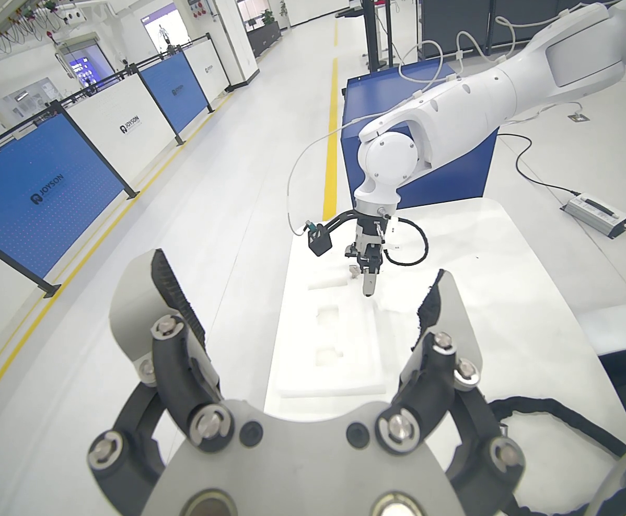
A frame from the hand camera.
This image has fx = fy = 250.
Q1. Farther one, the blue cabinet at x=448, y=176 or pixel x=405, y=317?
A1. The blue cabinet at x=448, y=176 is more distant.

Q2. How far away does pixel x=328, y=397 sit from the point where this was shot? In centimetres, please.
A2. It's about 46.6 centimetres away.

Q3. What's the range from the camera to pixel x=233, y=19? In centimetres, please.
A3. About 506.2 centimetres.

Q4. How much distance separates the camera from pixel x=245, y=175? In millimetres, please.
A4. Roughly 2573 millimetres.

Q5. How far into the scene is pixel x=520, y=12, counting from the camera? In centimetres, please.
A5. Maybe 270.4 centimetres.

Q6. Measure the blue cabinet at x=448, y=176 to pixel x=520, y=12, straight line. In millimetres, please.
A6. approx 3980 millimetres

